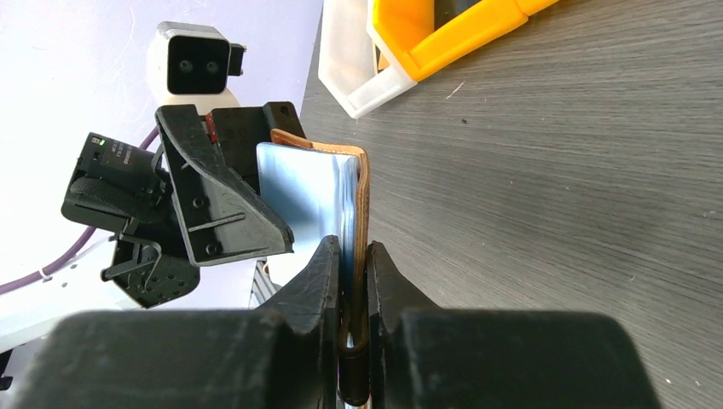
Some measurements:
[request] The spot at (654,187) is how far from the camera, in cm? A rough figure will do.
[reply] 20 cm
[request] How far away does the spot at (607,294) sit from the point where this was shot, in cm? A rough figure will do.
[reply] 21 cm
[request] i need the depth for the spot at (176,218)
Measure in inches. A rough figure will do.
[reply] 12 in
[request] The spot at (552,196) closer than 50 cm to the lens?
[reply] yes
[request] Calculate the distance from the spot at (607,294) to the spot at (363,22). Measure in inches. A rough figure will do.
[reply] 16 in
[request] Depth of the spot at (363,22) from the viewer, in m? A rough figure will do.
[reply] 0.45 m
